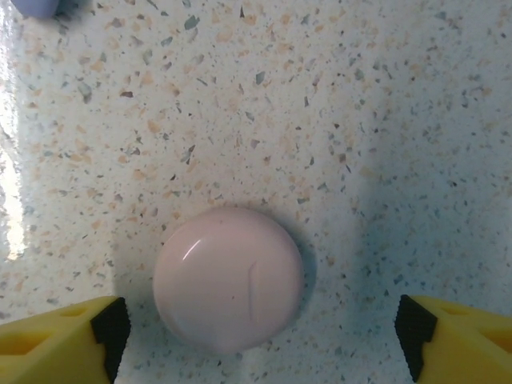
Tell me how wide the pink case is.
Approximately 0.049 meters
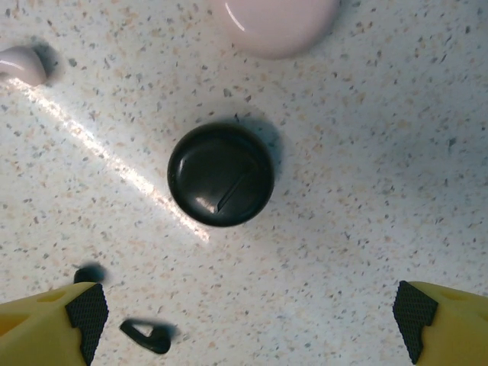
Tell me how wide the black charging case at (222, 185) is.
Approximately 0.048 meters
